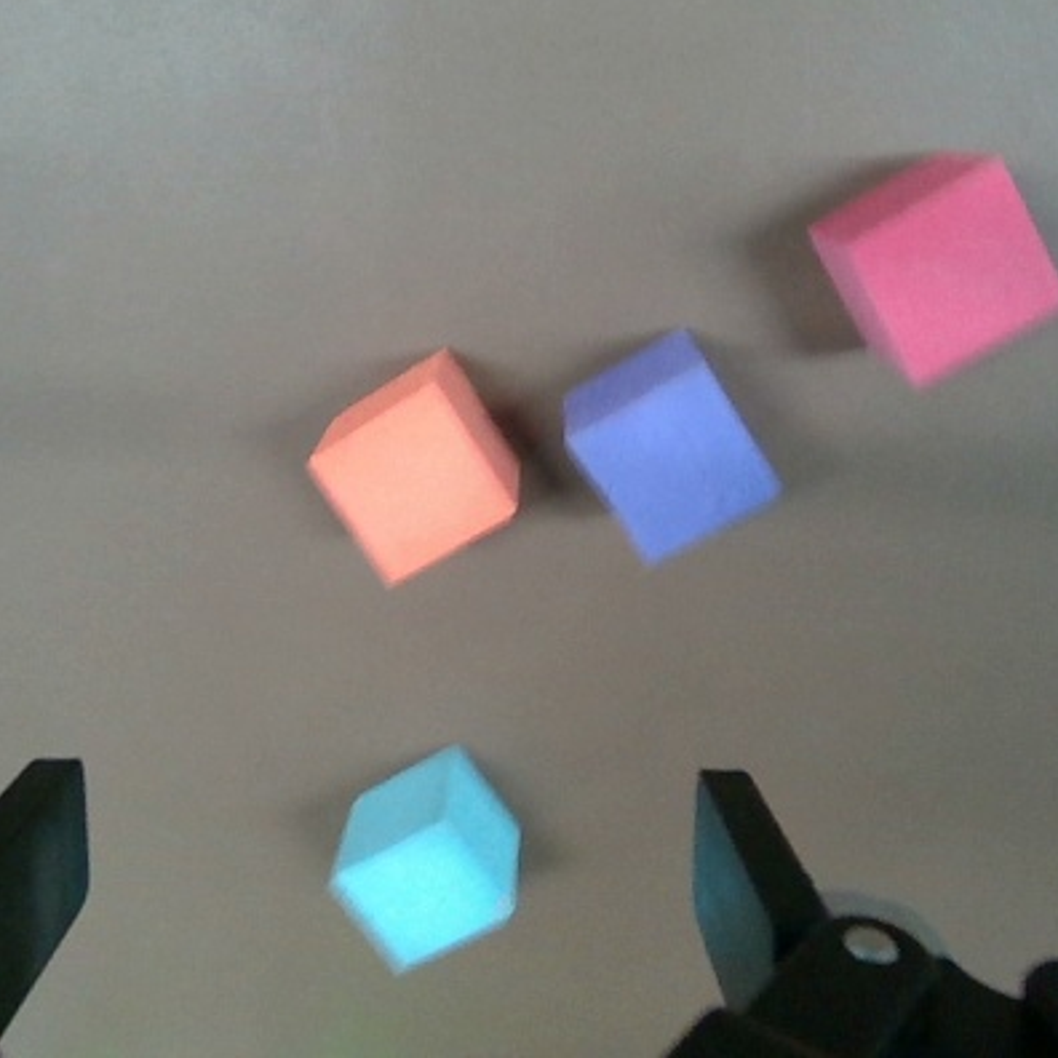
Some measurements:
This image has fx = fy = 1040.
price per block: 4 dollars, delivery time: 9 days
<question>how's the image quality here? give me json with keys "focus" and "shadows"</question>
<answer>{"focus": "slightly soft", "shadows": "soft"}</answer>
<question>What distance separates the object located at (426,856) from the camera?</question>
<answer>46.3 cm</answer>
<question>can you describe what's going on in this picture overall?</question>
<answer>four colored blocks, orange, blue, pink and light blue, are spread out on a plain grayish-brown surface. dark gripper fingers poke in from the bottom left and bottom right, with the light blue block sitting between them.</answer>
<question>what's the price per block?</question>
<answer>4 dollars</answer>
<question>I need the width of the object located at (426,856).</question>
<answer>9.1 cm</answer>
